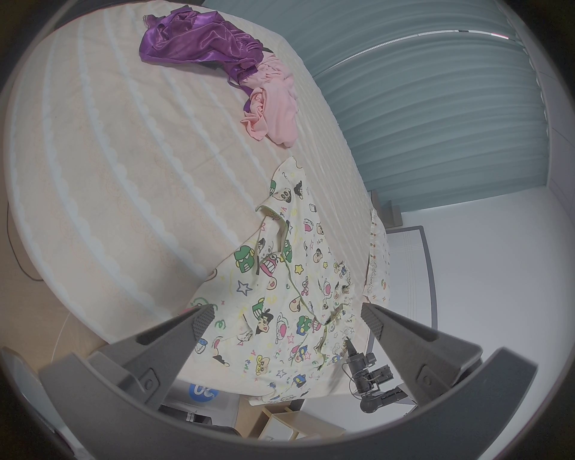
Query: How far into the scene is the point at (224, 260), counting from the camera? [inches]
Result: 8.8 in
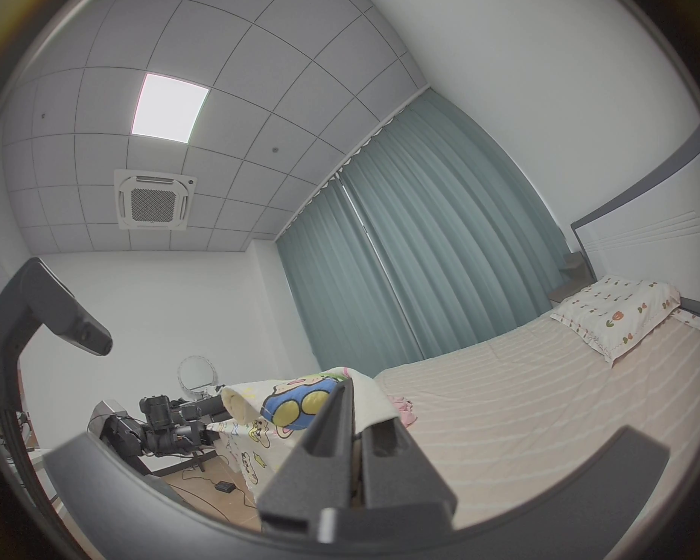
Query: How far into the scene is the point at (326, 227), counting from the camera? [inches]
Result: 101.9 in
